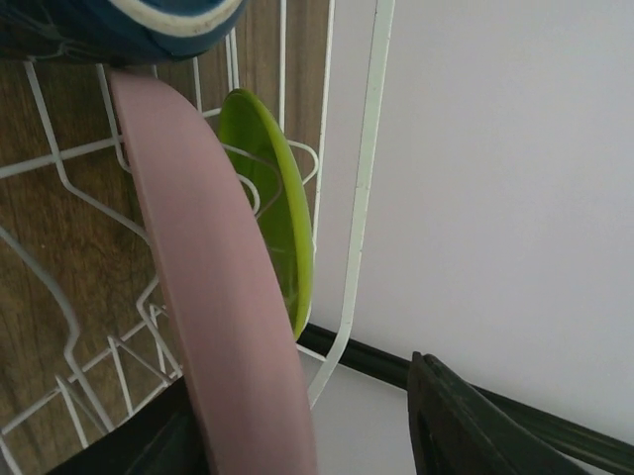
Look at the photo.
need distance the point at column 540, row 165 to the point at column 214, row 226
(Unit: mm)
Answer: Straight line: 410 millimeters.
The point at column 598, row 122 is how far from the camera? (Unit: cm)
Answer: Looks like 35.5 centimeters.
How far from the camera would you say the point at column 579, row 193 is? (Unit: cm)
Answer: 38.4 centimeters, roughly.
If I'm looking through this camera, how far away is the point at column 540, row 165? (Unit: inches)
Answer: The depth is 15.3 inches.
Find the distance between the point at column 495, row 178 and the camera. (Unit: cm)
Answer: I'd estimate 41.2 centimeters.
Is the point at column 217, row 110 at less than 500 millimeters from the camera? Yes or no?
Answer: Yes
